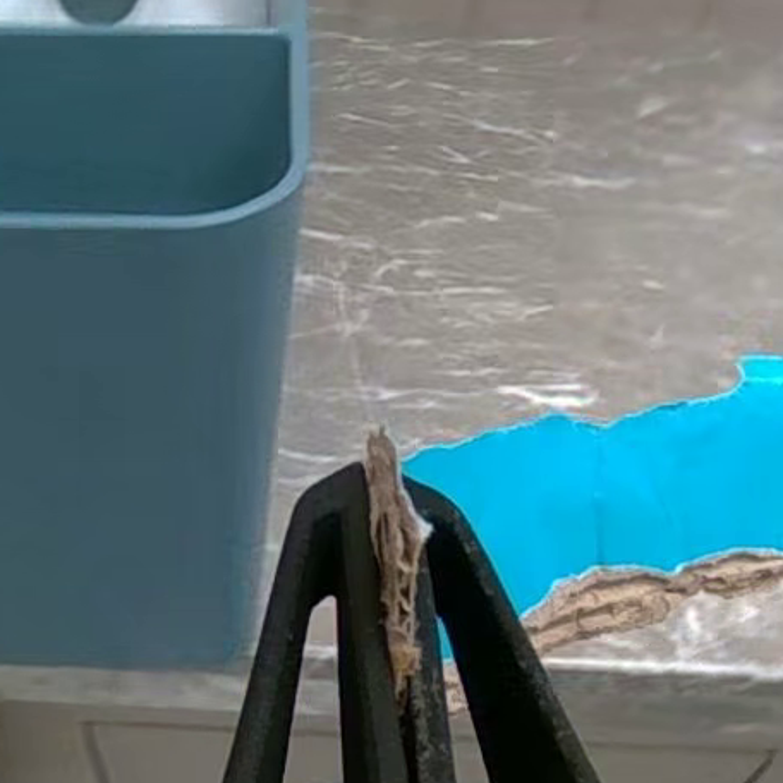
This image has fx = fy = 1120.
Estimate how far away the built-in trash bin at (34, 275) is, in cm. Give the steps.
Real span ≈ 17.9 cm
Endpoints: (34, 28), (34, 661)
Apparent span = 661 − 28 = 633 px
Depth = focal length × real span ÷ apparent span = 1120 × 17.9 ÷ 633 = 31.7 cm
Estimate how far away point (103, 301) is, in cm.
23.5
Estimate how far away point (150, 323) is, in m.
0.241
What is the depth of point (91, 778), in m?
0.507
